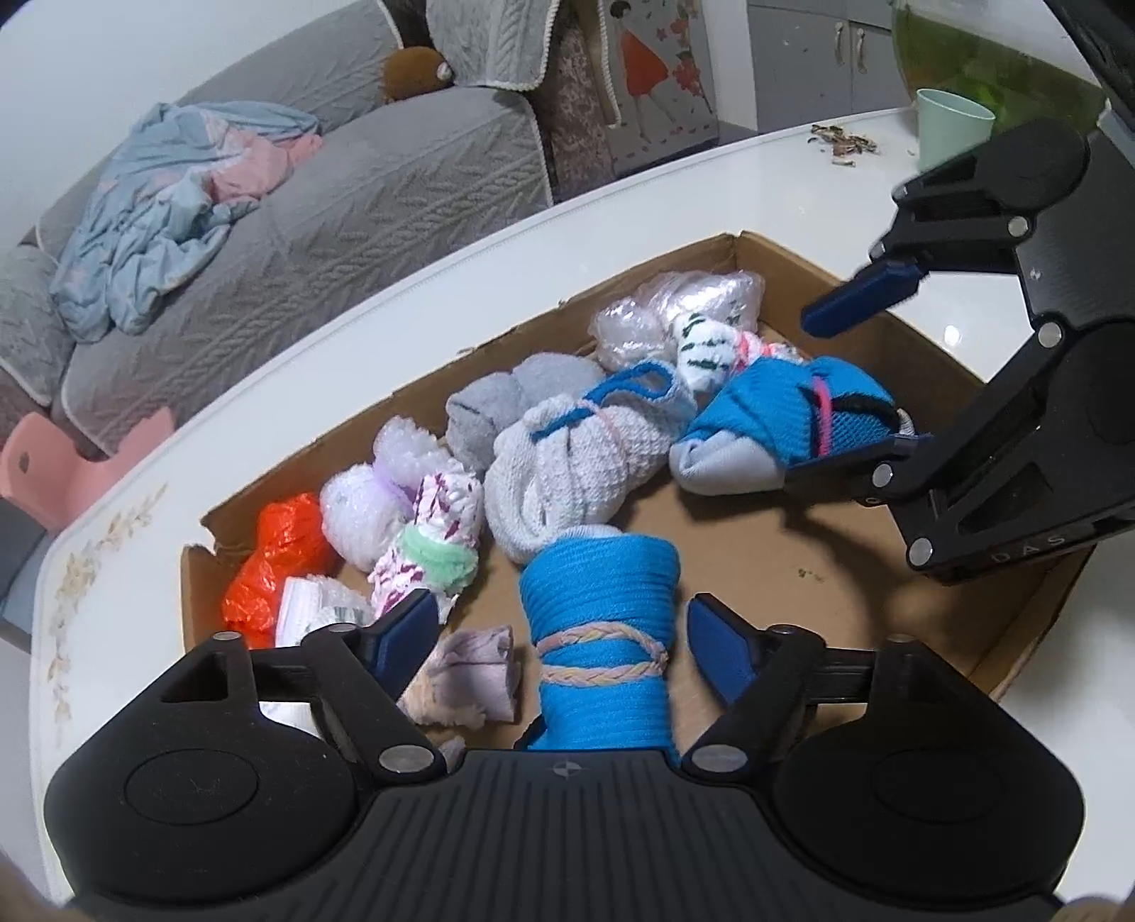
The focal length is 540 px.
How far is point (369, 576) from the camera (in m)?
0.196
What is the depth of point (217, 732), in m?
0.058
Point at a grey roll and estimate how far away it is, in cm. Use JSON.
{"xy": [497, 415], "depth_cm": 20.7}
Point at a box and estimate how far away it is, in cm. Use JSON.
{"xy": [1022, 625], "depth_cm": 13.1}
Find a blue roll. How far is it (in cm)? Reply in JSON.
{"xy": [600, 603], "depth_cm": 14.6}
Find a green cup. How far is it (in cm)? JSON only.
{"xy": [951, 125], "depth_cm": 26.9}
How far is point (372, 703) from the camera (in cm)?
7.4
